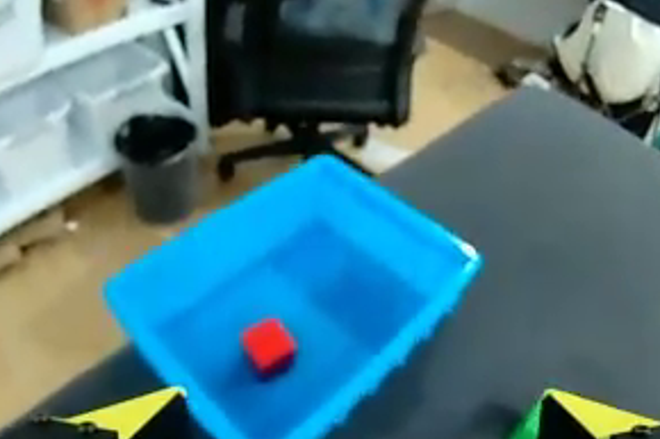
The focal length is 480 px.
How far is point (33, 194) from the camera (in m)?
1.148
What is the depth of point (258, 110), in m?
1.219
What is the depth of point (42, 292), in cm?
111.9
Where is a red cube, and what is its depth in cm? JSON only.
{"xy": [269, 346], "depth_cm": 32.1}
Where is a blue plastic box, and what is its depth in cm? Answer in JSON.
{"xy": [322, 253], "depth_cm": 43.0}
